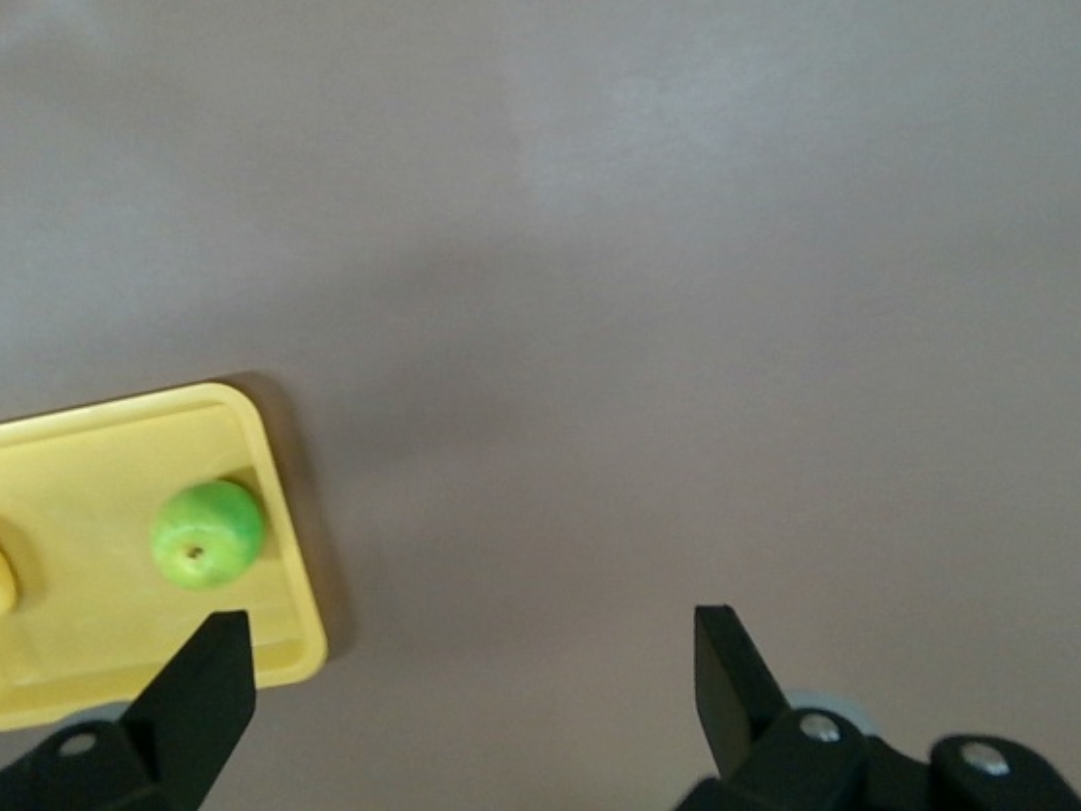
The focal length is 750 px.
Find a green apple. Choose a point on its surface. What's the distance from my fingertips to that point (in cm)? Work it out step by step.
Where the fingertips would meet: pixel (474, 622), depth ≈ 16.4 cm
Green apple: pixel (206, 531), depth ≈ 55.3 cm
Forward = object depth − fingertip depth = 55.3 − 16.4 = 38.9 cm
Right of the fingertips ≈ -22.4 cm
Down from the fingertips ≈ 7.5 cm
Distance = √(forward² + right² + down²) = √(38.9² + (-22.4)² + 7.5²) = 45.5 cm
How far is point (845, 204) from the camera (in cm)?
55.0
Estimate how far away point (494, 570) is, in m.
0.63
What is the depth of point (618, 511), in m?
0.61
